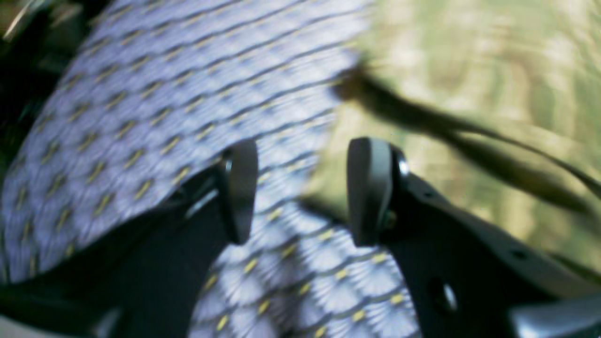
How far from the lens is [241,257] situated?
175 millimetres

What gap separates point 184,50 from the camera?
0.724ft

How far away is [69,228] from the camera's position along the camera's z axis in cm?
17.9

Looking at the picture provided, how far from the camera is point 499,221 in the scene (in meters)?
0.180

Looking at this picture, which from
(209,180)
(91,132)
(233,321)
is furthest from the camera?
(91,132)

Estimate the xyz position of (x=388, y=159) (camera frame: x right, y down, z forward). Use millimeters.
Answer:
(28, -4, 87)

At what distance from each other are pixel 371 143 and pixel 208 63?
18.4 centimetres

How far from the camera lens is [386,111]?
204 millimetres

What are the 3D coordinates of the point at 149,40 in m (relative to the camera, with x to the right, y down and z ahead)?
(-0.138, -0.116, 0.223)

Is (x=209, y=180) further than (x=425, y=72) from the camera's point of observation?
No

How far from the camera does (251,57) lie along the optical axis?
21.9cm

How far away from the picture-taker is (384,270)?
172mm

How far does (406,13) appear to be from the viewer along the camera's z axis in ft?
0.752

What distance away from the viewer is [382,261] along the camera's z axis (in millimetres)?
173

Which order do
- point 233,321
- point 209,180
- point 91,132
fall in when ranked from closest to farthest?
point 209,180 → point 233,321 → point 91,132

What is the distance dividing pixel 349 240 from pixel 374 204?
9.9 centimetres

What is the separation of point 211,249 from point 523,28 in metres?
0.307

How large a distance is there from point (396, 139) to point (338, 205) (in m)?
0.069

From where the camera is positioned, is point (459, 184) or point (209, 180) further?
point (459, 184)

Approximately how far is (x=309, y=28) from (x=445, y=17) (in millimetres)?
123

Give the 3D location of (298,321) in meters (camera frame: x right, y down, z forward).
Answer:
(-0.004, 0.097, 0.164)

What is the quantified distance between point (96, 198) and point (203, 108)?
10.2 centimetres

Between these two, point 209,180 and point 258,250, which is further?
point 258,250
